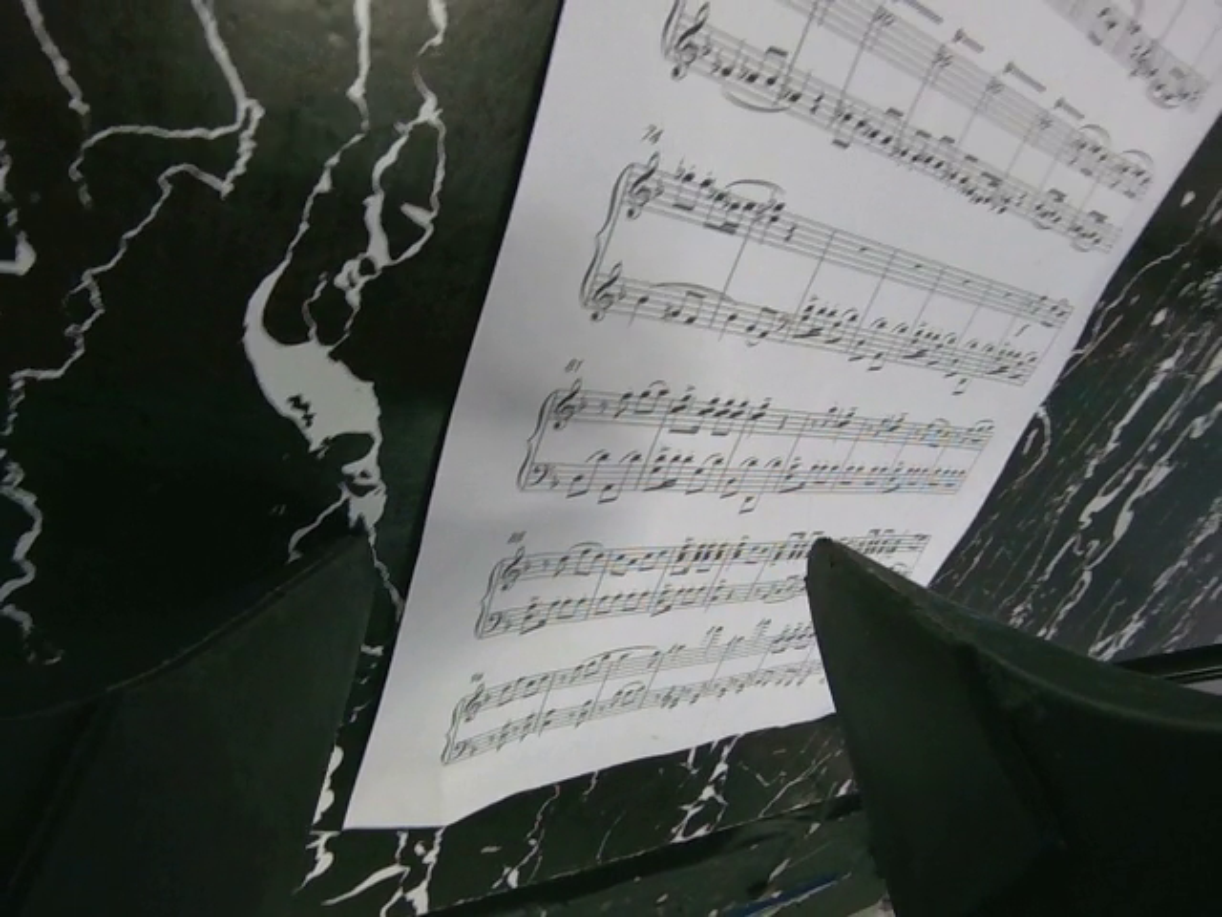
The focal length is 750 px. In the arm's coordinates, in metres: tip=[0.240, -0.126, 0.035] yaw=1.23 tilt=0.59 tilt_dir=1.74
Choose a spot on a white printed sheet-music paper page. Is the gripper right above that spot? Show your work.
White printed sheet-music paper page: pixel (816, 237)
Spot straight below the gripper: (536, 495)
Offset right in the image: about 0.070 m
Offset up in the image: about 0.048 m
Image right, in the arm's axes = (cos(yaw), sin(yaw)) = (cos(1.23), sin(1.23)) = (0.334, 0.942)
Image up, in the arm's axes = (-sin(yaw), cos(yaw)) = (-0.942, 0.334)
Move = offset right * image right + offset up * image up = 0.070 * (0.334, 0.942) + 0.048 * (-0.942, 0.334) = (-0.022, 0.082) m
Target = tip + move = (0.240, -0.126) + (-0.022, 0.082) = (0.218, -0.044) m
Length of the move = sqrt((-0.022)^2 + 0.082^2) = 0.085 m
Lined up (within 0.02 m)? 0.085 >= 0.02, so no
